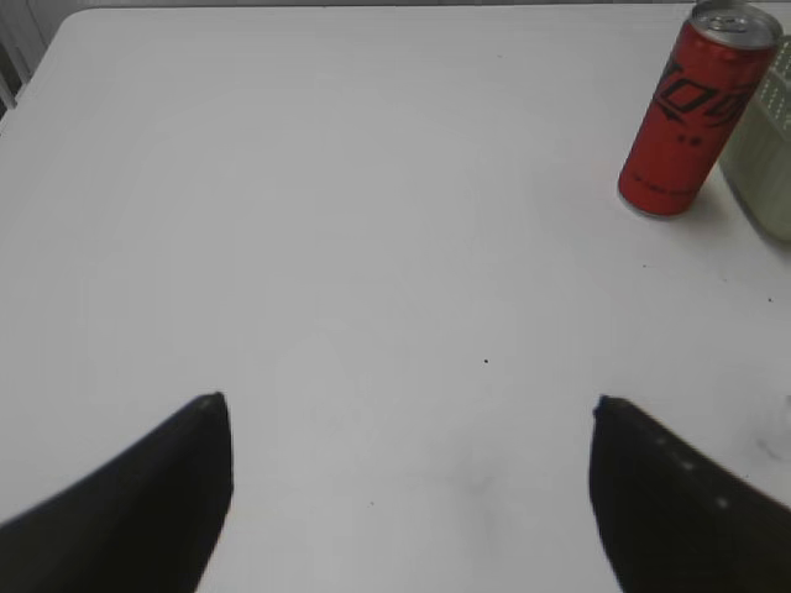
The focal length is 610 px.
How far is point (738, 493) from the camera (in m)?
0.082
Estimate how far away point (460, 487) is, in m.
0.332
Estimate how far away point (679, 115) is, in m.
0.410
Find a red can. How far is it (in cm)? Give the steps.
Location: (689, 111)
Edge pixels: (657, 86), (733, 129)
Apparent size = √((733 − 657)² + (129 − 86)²) = 87 px
Actual size ≈ 5.8 cm
Depth = focal length × actual size / apparent size = 610 × 5.8 / 87 = 40.7 cm
